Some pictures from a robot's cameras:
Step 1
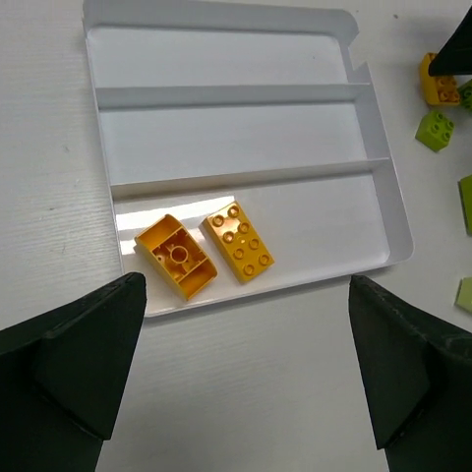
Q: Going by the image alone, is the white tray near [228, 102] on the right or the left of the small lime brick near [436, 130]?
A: left
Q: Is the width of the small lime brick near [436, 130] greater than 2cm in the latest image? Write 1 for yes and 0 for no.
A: 1
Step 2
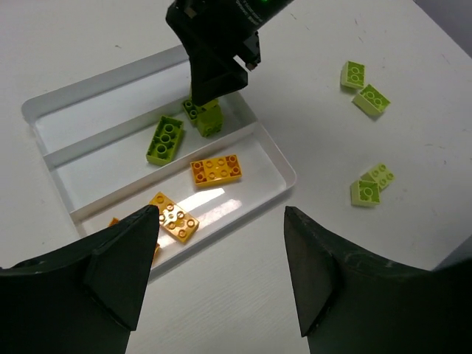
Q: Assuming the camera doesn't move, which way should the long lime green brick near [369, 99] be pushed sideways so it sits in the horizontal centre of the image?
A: left
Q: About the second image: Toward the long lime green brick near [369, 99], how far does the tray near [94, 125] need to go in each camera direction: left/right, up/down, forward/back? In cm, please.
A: right: 41.2cm / up: 5.4cm / forward: 6.6cm
